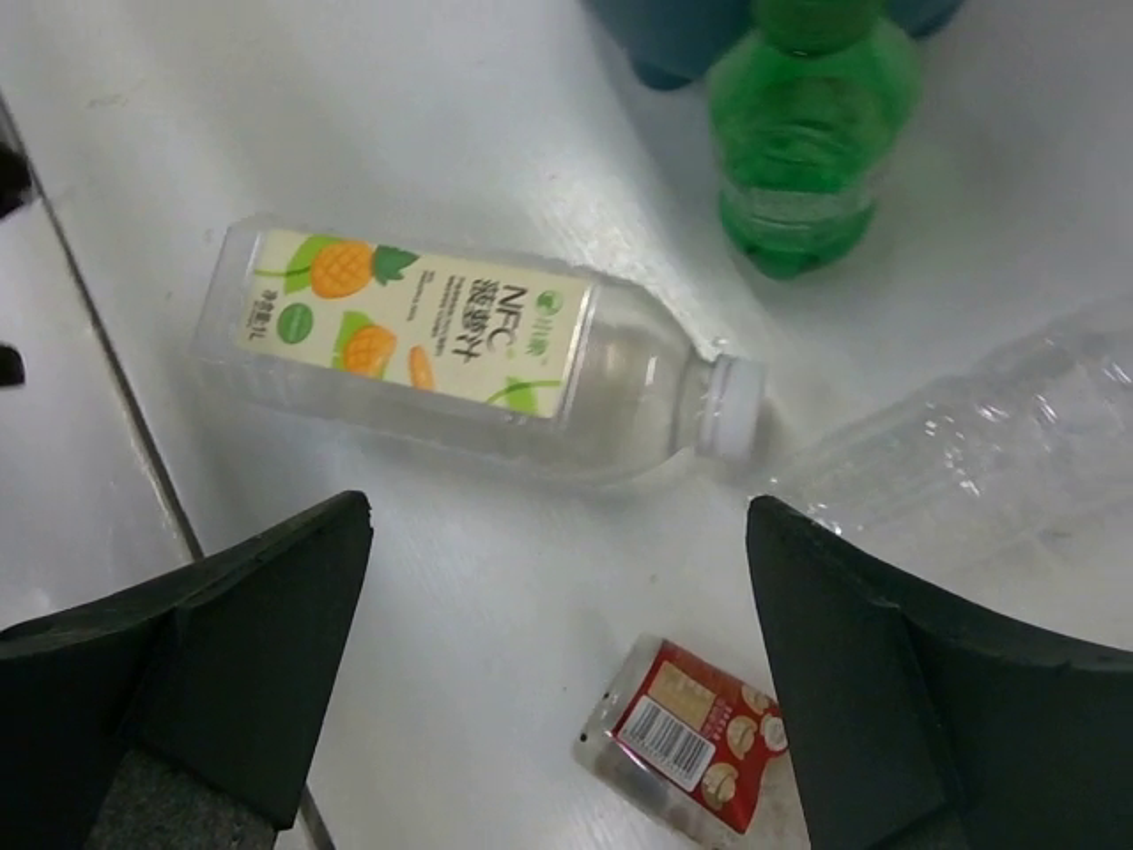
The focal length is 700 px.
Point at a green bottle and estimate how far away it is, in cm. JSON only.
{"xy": [806, 124], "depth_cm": 19.5}
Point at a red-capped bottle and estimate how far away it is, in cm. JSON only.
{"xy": [700, 735], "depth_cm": 24.4}
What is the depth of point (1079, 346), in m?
0.273
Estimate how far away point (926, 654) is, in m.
0.071
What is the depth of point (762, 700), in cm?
26.1
